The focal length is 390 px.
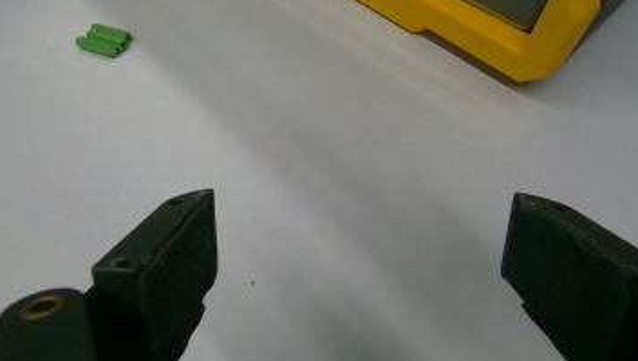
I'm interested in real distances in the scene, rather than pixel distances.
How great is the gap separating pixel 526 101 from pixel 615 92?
0.05m

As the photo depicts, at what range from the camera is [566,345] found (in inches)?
3.02

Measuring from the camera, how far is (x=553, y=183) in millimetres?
177

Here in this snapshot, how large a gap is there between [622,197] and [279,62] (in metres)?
0.18

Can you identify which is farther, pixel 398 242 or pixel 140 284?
pixel 398 242

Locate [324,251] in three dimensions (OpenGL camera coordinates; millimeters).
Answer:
(2, -29, -161)

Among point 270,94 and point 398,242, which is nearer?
point 398,242

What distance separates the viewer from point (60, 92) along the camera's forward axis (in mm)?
212

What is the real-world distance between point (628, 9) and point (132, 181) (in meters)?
0.30

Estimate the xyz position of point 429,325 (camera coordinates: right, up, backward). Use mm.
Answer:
(41, -54, -145)

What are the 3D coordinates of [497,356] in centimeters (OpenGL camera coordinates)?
(6.4, -6.3, -14.0)

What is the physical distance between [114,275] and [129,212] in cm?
12.0

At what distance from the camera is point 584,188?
0.574ft

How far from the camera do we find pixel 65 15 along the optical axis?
0.808 feet

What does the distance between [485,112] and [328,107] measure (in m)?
0.08

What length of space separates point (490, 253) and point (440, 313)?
1.34 inches

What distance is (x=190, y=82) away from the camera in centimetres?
21.2

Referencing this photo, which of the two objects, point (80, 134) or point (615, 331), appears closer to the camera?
point (615, 331)

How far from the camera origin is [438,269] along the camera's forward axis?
15.6 centimetres

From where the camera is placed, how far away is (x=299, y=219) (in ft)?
0.55

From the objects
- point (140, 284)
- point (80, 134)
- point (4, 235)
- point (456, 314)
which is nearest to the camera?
point (140, 284)

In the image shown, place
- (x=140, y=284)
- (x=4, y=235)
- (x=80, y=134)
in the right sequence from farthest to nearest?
(x=80, y=134)
(x=4, y=235)
(x=140, y=284)

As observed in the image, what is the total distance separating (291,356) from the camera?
0.14 metres
